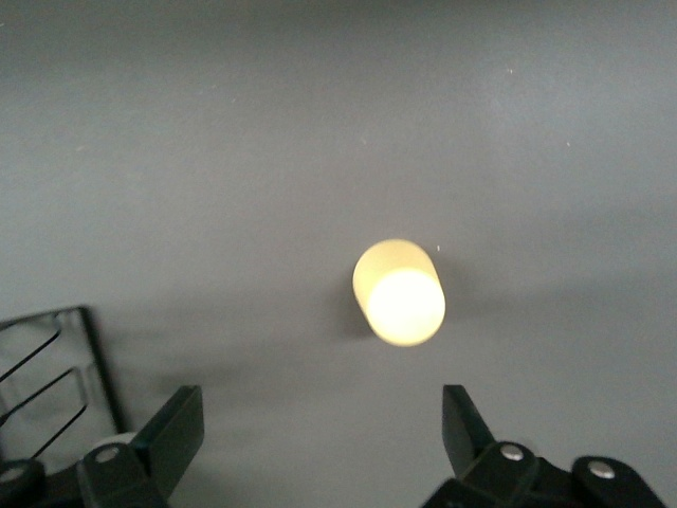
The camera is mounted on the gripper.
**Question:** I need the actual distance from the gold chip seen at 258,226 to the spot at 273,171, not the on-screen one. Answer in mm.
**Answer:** Not in this picture

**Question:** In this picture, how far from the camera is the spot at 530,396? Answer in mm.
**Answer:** 401 mm

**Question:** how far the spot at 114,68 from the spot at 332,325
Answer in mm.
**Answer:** 293 mm

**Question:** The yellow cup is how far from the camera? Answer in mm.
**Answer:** 292 mm

